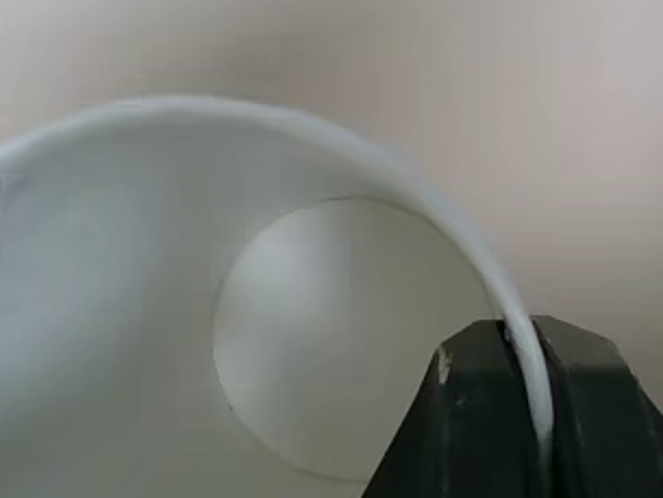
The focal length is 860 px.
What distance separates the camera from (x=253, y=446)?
0.473 ft

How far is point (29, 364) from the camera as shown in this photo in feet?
0.330

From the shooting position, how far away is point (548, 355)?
0.076 metres

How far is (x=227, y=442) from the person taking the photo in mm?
141

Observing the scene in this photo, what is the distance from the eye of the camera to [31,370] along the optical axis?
0.101 meters

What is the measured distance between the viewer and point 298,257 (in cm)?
13.9

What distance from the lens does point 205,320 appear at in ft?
0.460

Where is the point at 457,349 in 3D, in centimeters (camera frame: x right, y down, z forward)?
(1.2, 0.9, 7.9)

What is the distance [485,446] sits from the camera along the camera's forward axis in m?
0.066

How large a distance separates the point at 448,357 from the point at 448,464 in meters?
0.014

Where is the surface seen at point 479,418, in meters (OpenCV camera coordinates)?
(0.012, 0.014, 0.069)

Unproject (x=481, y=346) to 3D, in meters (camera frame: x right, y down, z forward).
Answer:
(0.014, 0.009, 0.078)

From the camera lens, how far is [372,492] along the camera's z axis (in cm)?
6.8
